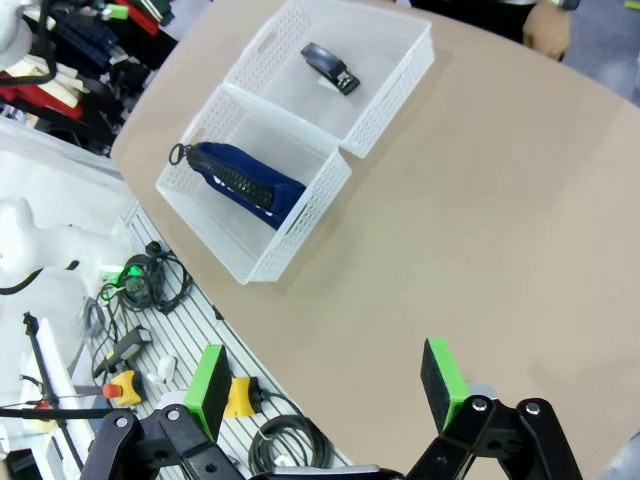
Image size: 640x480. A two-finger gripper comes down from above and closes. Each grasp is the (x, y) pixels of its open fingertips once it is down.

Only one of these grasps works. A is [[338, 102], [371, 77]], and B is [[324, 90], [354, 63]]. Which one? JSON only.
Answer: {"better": "B", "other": "misses"}

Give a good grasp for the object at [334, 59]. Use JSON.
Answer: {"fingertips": [[314, 82], [343, 54]]}

